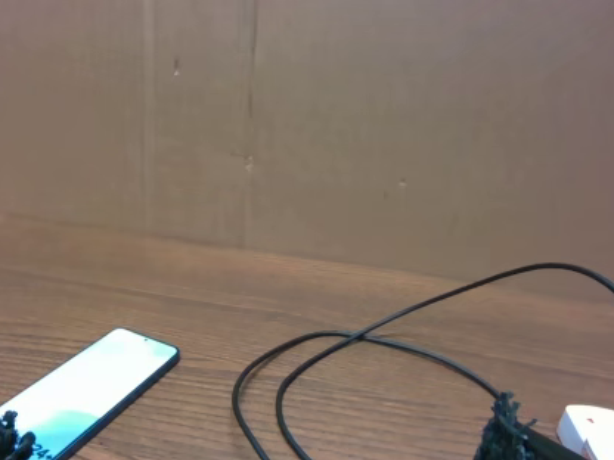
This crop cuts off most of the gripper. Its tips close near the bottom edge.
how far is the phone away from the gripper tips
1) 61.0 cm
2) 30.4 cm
2)
